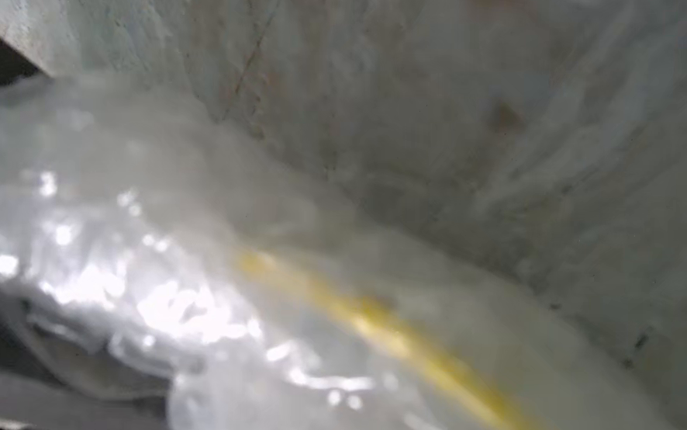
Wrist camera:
* **distance between pixel 627,140 and pixel 544,278 (metres):** 0.021
* **pixel 633,78 distance from lens (metres):** 0.083
* **depth of pixel 544,278 (metres):** 0.091
